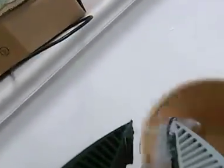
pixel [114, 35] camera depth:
0.366 meters
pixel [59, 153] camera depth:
0.392 meters
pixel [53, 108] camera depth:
0.368 meters
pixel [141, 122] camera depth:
0.434 meters
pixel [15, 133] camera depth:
0.360 meters
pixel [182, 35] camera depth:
0.410 meters
